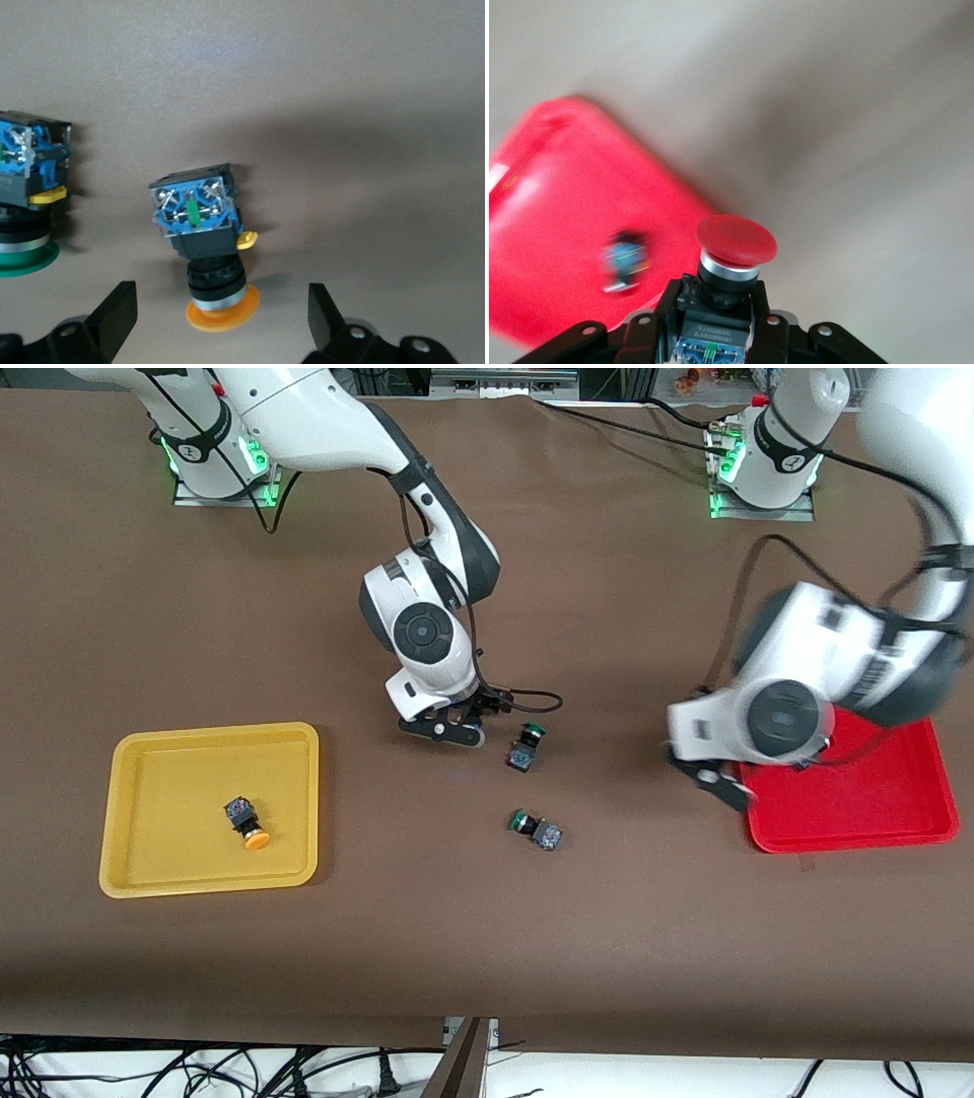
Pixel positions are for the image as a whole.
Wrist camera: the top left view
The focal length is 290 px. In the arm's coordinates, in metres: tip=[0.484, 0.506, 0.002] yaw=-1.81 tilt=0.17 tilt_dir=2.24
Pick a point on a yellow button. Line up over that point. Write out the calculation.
Yellow button: at (209, 251)
Where the gripper would land: (225, 290)
Error right in the image: about -0.003 m
Error up in the image: about 0.035 m
Image right, in the arm's axes = (cos(yaw), sin(yaw)) = (cos(-1.81), sin(-1.81)) = (-0.237, -0.972)
Image up, in the arm's axes = (-sin(yaw), cos(yaw)) = (0.972, -0.237)
Move = error right * image right + error up * image up = -0.003 * (-0.237, -0.972) + 0.035 * (0.972, -0.237) = (0.035, -0.005) m
New position = tip + move = (0.484, 0.506) + (0.035, -0.005) = (0.519, 0.501) m
Distance to move = sqrt(0.035^2 + (-0.005)^2) = 0.035 m
Already lined up (within 0.02 m)? 0.035 >= 0.02, so no
